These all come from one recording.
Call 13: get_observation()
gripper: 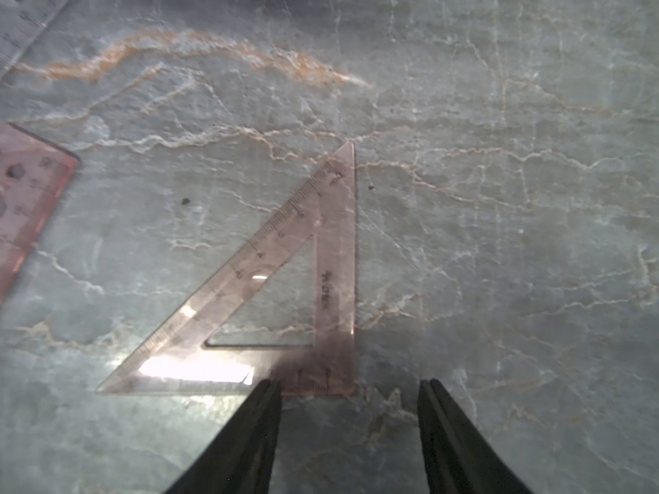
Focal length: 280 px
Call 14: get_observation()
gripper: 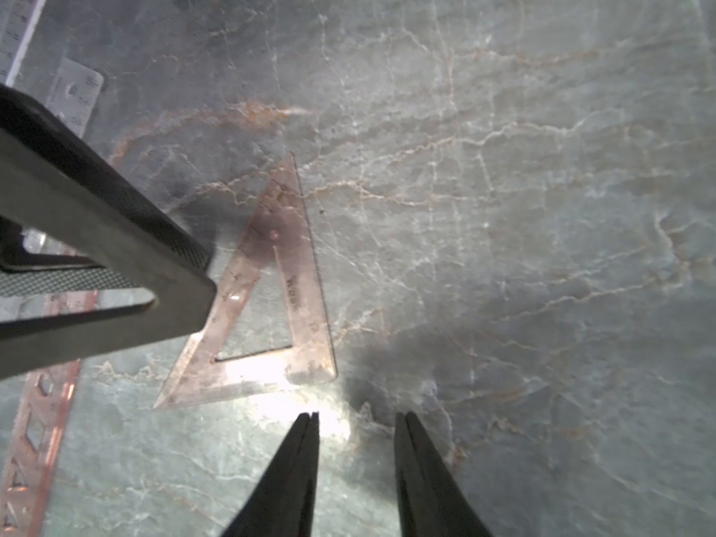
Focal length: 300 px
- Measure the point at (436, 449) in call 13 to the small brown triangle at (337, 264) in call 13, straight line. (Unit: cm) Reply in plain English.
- Best guess: 6.3 centimetres.
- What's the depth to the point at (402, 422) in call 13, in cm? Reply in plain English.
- Maybe 10.1 centimetres.
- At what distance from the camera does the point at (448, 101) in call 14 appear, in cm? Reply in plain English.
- That's 11.1 centimetres.
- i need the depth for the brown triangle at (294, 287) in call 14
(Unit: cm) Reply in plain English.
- Approximately 12.2 centimetres.
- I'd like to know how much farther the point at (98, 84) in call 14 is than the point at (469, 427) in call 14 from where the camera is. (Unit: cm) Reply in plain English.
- The point at (98, 84) in call 14 is 4.3 centimetres farther back.
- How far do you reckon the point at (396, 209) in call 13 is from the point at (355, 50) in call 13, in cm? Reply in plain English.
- I'd say 6.4 centimetres.
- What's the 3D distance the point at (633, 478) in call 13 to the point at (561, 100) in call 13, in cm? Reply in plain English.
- Straight line: 14.2 centimetres.
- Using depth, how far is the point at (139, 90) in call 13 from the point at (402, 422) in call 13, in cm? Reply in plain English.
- 15.4 centimetres or so.
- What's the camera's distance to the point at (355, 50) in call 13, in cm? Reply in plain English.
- I'd estimate 11.3 centimetres.
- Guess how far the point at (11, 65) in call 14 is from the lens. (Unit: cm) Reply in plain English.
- Estimated at 16.5 centimetres.
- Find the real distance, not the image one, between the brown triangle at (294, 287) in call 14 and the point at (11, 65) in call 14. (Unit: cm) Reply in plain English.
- 21.1 centimetres or so.
